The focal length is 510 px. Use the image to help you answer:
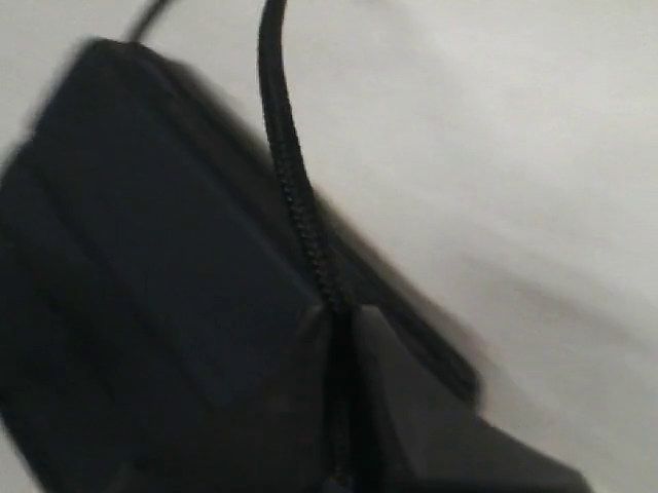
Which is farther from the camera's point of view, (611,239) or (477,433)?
(611,239)

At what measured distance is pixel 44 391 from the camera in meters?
0.289

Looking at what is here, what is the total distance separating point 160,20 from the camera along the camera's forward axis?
0.332 metres

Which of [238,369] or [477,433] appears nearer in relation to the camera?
[477,433]

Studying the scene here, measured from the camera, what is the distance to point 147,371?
251 mm

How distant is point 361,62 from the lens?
0.258 m

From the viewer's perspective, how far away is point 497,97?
0.734 ft

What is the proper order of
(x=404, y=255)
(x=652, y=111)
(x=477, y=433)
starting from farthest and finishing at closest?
(x=404, y=255)
(x=652, y=111)
(x=477, y=433)

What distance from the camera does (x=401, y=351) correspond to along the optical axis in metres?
0.093

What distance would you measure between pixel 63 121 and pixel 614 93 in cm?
26.8

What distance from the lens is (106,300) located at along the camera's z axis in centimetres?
26.4

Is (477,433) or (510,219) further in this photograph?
(510,219)

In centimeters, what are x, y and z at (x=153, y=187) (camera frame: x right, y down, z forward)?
(-8.4, -1.9, 24.4)

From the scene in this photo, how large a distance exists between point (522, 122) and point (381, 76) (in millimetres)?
72

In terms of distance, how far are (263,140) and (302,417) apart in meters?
0.234

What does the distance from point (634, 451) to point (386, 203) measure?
0.145 m

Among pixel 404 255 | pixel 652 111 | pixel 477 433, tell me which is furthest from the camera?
pixel 404 255

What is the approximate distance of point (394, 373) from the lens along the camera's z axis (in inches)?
3.33

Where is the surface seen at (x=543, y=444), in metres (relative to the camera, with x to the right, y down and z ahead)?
(0.092, 0.093, 0.218)

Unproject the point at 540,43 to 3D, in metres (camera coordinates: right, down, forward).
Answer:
(0.089, -0.077, 0.215)

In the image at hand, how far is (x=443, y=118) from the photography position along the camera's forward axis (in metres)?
0.236

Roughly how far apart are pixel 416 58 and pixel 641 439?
188 millimetres

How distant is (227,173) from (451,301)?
0.118 meters
